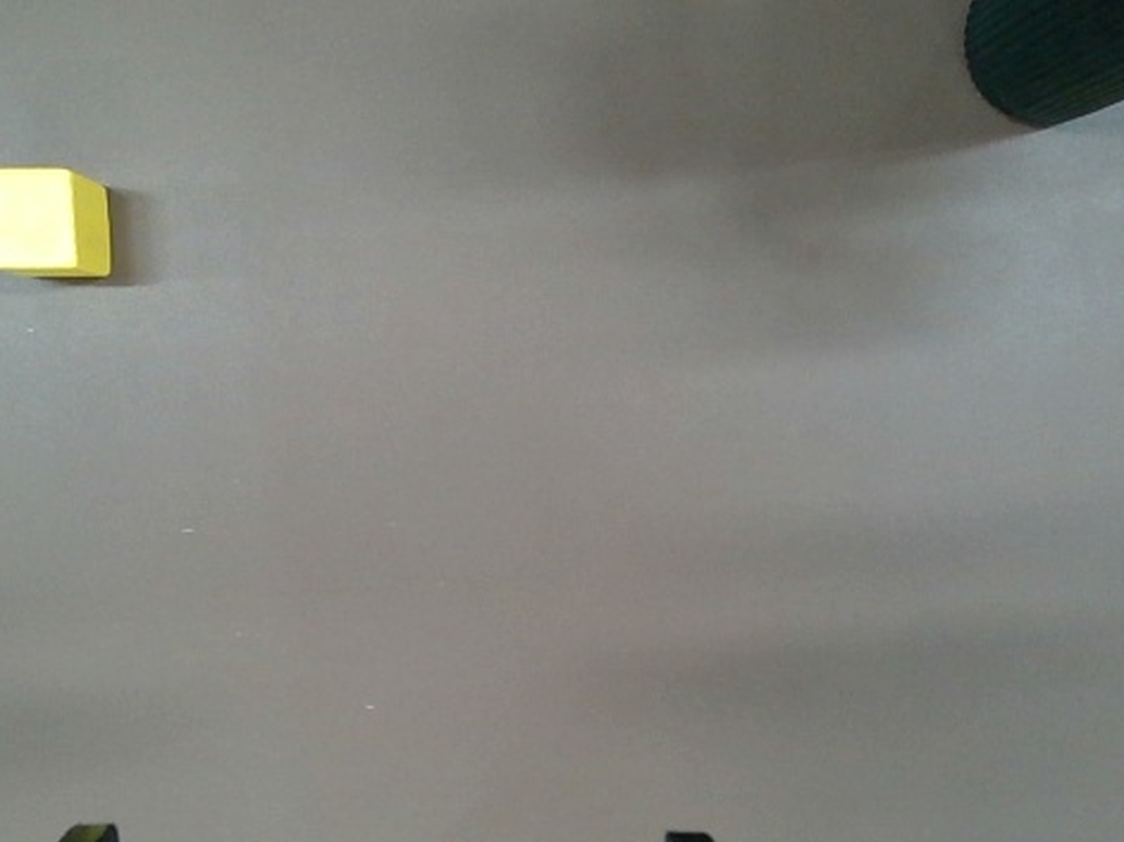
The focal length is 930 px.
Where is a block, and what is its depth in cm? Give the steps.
Location: (44, 220)
Edge pixels: (42, 168), (42, 277)
Size in the image = 277 − 168 = 109 px
True size ≈ 5.4 cm
Distance from the camera = focal length × true size ÷ size in the image = 930 × 5.4 ÷ 109 = 46.1 cm
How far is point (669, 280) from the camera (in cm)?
51.8
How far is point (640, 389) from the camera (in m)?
0.53
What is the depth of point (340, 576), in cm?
55.0
